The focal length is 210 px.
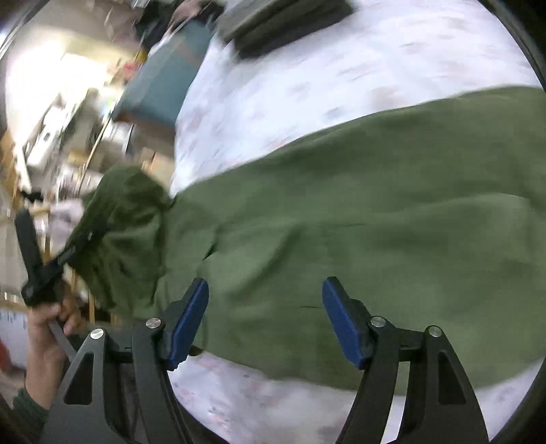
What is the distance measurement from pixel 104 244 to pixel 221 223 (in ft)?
0.655

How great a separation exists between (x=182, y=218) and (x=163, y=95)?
43.6 centimetres

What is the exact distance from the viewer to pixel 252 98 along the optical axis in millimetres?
329

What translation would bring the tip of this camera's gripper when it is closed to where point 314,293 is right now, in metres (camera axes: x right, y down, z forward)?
(0.039, 0.018, 0.033)

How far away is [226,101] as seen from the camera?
15.12 inches

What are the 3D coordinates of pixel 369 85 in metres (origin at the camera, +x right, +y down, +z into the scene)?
(0.126, -0.169, 0.186)

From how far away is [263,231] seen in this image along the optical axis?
206 mm

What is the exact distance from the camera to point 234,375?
0.666 ft

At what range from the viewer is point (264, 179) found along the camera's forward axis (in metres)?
0.220

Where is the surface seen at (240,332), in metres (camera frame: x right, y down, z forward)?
(-0.024, 0.103, 0.188)

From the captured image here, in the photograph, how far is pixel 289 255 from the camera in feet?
0.604

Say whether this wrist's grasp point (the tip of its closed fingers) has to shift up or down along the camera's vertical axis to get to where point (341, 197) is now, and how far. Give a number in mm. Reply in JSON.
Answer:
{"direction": "up", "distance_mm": 61}

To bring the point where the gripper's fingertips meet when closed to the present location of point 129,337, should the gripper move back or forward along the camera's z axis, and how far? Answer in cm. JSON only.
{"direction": "back", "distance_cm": 6.5}

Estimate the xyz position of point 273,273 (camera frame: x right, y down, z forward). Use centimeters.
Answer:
(0.8, 4.1, 18.8)

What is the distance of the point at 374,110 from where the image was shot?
17.8 centimetres

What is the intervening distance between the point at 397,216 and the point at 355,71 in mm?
212

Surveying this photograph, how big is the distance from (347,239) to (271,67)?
36.0 cm

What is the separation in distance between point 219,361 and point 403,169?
28.3cm

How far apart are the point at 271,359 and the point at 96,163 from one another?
9.484ft

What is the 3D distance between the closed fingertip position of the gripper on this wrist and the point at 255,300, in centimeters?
6.7

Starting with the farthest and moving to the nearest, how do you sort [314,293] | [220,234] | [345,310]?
[220,234] > [314,293] > [345,310]

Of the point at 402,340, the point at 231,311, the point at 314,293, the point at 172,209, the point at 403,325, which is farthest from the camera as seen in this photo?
the point at 172,209

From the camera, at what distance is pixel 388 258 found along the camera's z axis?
13.2 cm

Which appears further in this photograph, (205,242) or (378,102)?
(205,242)

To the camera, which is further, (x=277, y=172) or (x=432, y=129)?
(x=277, y=172)

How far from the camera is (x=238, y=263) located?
0.690 feet

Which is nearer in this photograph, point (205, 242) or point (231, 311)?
point (231, 311)
